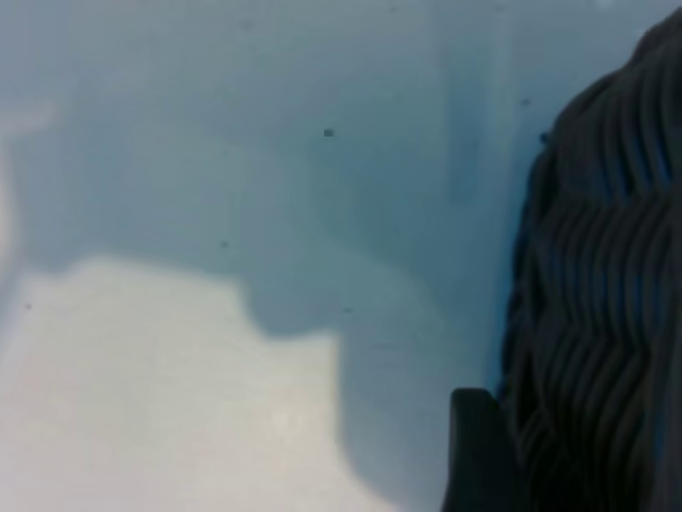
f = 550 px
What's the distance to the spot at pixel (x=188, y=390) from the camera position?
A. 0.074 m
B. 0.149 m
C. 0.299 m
B
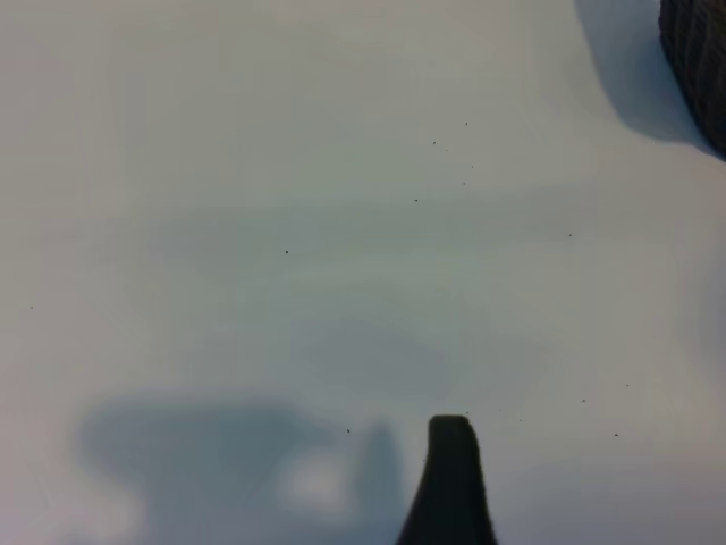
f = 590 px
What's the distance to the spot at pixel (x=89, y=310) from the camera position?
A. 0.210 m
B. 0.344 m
B
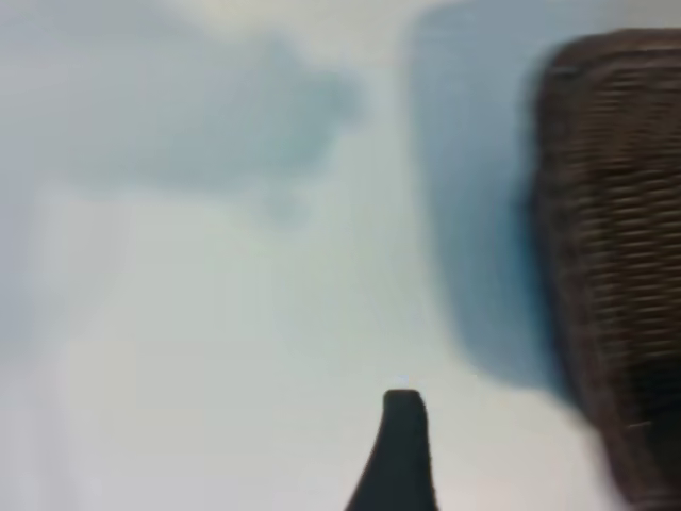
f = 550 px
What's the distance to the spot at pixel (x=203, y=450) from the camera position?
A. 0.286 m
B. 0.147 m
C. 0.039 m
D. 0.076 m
A
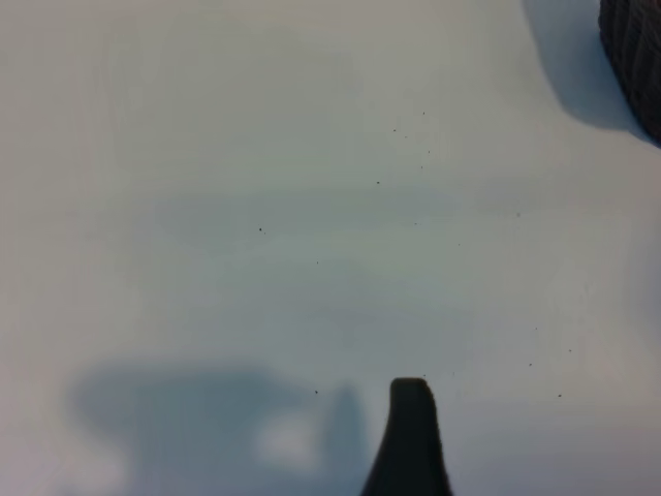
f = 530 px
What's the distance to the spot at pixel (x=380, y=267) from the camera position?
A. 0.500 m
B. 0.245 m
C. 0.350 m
C
